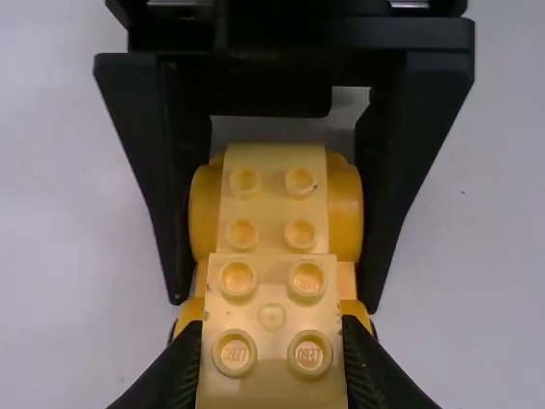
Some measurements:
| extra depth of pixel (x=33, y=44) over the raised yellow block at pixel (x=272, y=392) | 130 millimeters |
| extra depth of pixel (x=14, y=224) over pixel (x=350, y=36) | 62 millimeters |
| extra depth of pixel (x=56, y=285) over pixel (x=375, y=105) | 24 millimeters |
